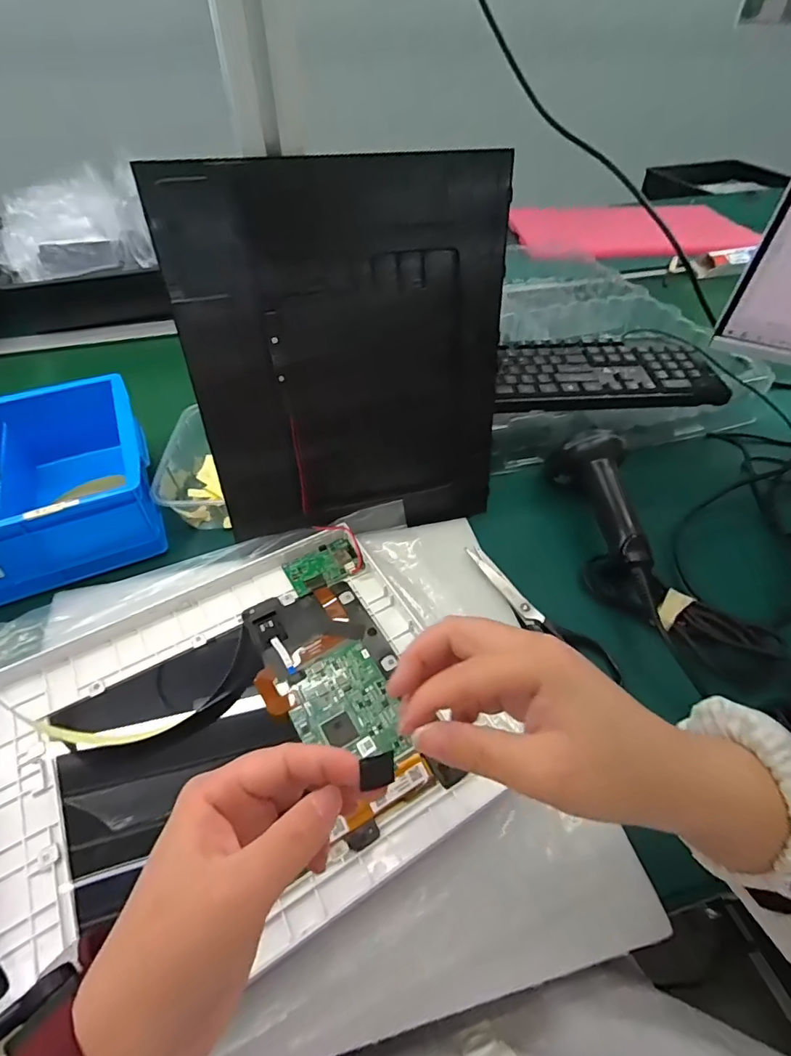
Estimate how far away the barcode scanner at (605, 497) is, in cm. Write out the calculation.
Opposite edges: (594, 430), (632, 567)
Physical span ≈ 13.3 cm
Span in pixels = √((632 - 594)² + (567 - 430)²) = 142 px
Focal length ≈ 490 px
Depth = focal length · physical span / span in pixels = 490 · 13.3 / 142 = 45.9 cm
